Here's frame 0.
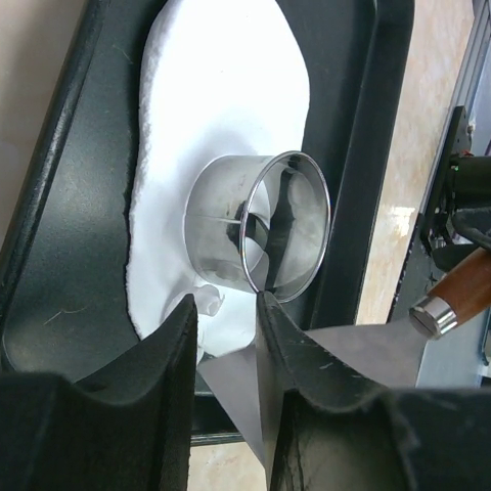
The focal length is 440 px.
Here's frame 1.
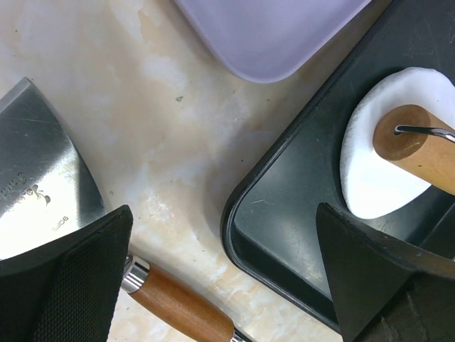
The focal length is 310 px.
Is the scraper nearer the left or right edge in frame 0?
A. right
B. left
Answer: A
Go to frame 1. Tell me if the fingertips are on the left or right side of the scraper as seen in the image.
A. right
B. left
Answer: A
